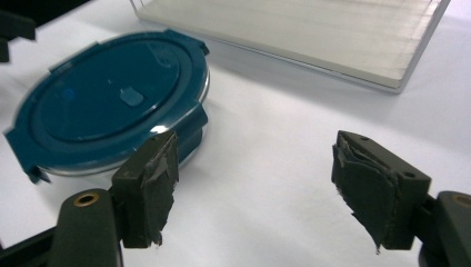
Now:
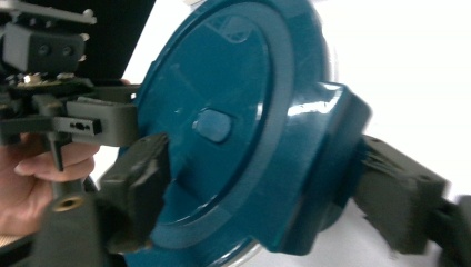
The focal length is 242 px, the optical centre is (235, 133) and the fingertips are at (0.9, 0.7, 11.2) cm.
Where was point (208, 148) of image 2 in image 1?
[121, 107]
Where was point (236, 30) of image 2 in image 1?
[165, 56]
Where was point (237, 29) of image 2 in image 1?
[166, 56]
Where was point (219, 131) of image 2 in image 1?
[134, 101]
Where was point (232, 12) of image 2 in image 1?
[168, 47]
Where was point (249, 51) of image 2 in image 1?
[169, 72]
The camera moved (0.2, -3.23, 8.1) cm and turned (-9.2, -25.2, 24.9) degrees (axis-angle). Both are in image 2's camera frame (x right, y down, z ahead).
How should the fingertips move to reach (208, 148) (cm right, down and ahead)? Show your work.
Match in image 1: (121, 107)
Lens distortion: small
With the camera's turn undone = (121, 107) rotated by (9.2, 25.2, -24.9) degrees = (223, 97)
Disparity in y = 97 - 148 = -51 px
Pixels from centre = 97 - 133 = -36 px
Depth = (focal length * move down - pixels from centre * move ahead) / disparity = (242 * (-3.23) - (-36) * 8.1) / (-51) = (-781.66 - (-291.6)) / (-51) = -490.06 / (-51) = 9.6 cm
Right of the camera = (x - centre x) * depth / focal length = (208 - 235) * 9.6 / 242 = -1.1 cm
Down from the camera = (y - centre y) * depth / focal length = (148 - 133) * 9.6 / 242 = 0.6 cm
From the fingertips = (right, down, depth) - fingertips = (-1.1, 0.6, 9.6) - (0.9, 0.7, 11.2) = (-2.0, -0.1, -1.6) cm
Is that point where the fingertips would close? yes
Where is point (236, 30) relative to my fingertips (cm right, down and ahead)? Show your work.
Match in image 1: (165, 56)
Lens distortion: small
With the camera's turn undone = (165, 56) rotated by (9.2, 25.2, -24.9) degrees = (235, 32)
Disparity in y = 32 - 30 = 2 px, too small to triangulate
Depth by eye ≈ 9.8 cm
Right of the camera = (x - centre x) * depth / focal length = (236 - 235) * 9.8 / 242 = 0.0 cm
Down from the camera = (y - centre y) * depth / focal length = (30 - 133) * 9.8 / 242 = -4.2 cm
From the fingertips = (right, down, depth) - fingertips = (0.0, -4.2, 9.8) - (0.9, 0.7, 11.2) = (-0.9, -4.9, -1.4) cm
Is that point where the fingertips would close? no
